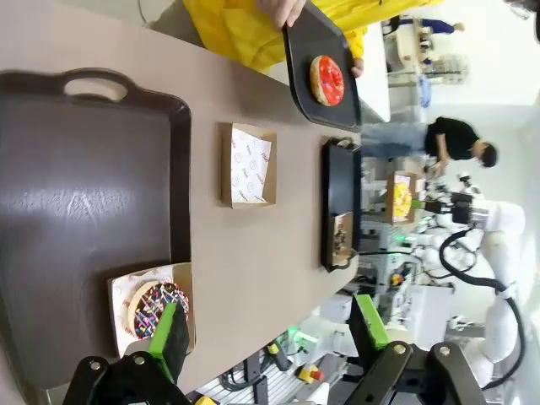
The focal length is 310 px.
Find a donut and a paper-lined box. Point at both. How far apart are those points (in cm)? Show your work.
Donut: pixel (325, 73), depth ≈ 50.2 cm
Paper-lined box: pixel (250, 147), depth ≈ 56.9 cm
Gap in the image plane ≈ 18.3 cm
Depth gap = 56.9 - 50.2 = 6.7 cm
Distance = √(gap in the image plane² + depth gap²) = √(18.3² + 6.7²) = 19.5 cm
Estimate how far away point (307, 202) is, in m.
0.77
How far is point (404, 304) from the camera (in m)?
2.50
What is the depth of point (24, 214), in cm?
25.4
